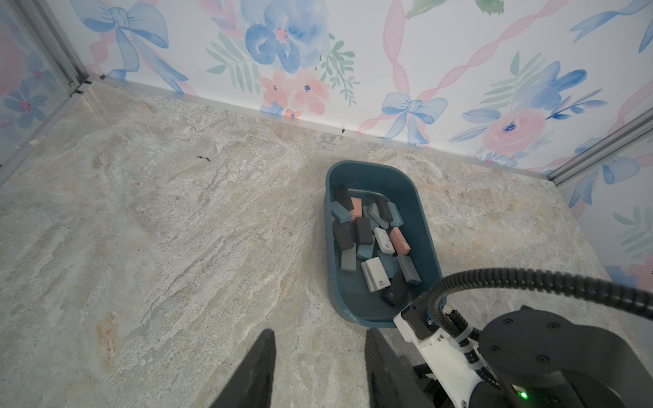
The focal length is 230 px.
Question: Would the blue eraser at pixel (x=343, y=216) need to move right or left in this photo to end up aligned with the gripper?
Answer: Left.

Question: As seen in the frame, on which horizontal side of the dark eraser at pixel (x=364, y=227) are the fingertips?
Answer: Left.

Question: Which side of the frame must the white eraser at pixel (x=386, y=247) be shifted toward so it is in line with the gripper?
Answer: Left.

